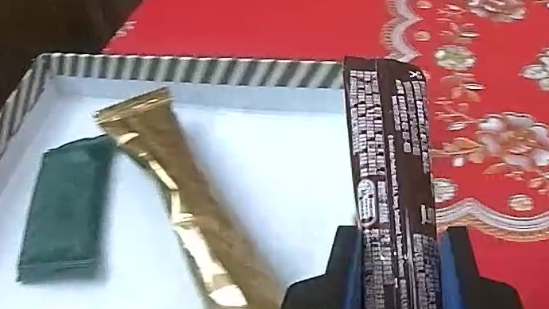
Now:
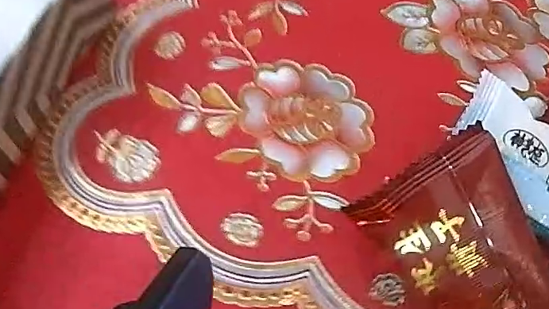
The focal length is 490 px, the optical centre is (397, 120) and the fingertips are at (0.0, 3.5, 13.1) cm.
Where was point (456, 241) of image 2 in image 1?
out of view
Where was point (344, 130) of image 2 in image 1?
[541, 140]
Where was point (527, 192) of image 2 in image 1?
out of view
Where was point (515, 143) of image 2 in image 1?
out of view
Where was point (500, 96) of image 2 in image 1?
out of view
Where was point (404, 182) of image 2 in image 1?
out of view
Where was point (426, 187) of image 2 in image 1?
out of view
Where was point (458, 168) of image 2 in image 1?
out of view
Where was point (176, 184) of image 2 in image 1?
[473, 193]
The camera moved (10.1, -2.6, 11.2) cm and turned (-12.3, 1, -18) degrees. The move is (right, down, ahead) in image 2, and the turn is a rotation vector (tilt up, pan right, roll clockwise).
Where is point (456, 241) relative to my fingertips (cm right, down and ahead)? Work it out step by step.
Same point in image 1: out of view, so can't triangulate
Depth by eye ≈ 13.1 cm
Right of the camera = (x − centre x) × depth ÷ focal length = (456 − 397) × 13.1 ÷ 490 = 1.6 cm
Down from the camera = (y − centre y) × depth ÷ focal length = (241 − 120) × 13.1 ÷ 490 = 3.2 cm
Offset = (right, down, depth) − fingertips = (1.6, 3.2, 13.1) − (0.0, 3.5, 13.1) = (1.6, -0.3, 0.0) cm
Between the fingers? yes
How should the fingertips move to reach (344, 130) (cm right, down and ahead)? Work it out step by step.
Same point in image 1: (541, 140)
Lens distortion: small
Without the rotation = (541, 140) rotated by (12.3, -1, 18) degrees = (536, 78)
Disparity in x = 536 − 344 = 192 px
Pixels from centre = 536 − 397 = 139 px
Depth = (focal length × move right − pixels from centre × move ahead) ÷ disparity = (490 × 10.1 − 139 × 11.2) ÷ 192 = (4949 − 1556.8) ÷ 192 = 3392.2 ÷ 192 = 17.7 cm
Right of the camera = (x − centre x) × depth ÷ focal length = (344 − 397) × 17.7 ÷ 490 = -1.9 cm
Down from the camera = (y − centre y) × depth ÷ focal length = (130 − 120) × 17.7 ÷ 490 = 0.4 cm
Offset = (right, down, depth) − fingertips = (-1.9, 0.4, 17.7) − (0.0, 3.5, 13.1) = (-1.9, -3.1, 4.6) cm
Between the fingers? no
